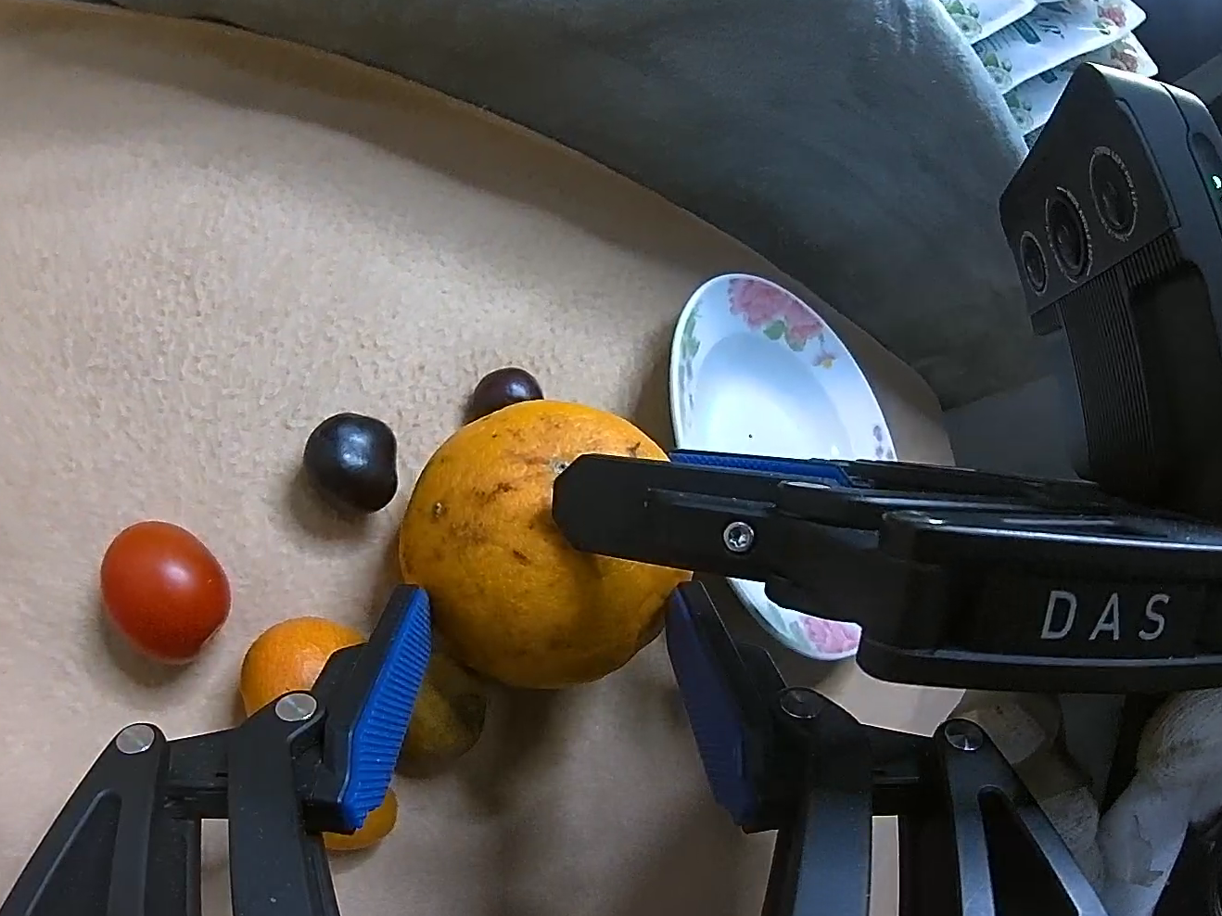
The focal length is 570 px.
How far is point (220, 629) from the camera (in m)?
0.122
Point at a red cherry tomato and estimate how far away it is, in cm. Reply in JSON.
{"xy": [163, 587], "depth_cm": 9.8}
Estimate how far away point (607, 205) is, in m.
0.247
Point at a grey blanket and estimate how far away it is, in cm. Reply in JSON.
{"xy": [699, 9], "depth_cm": 15.5}
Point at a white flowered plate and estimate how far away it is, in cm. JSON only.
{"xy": [766, 378], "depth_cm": 26.7}
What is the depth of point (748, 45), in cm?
16.7
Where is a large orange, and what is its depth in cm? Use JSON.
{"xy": [524, 608], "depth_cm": 11.2}
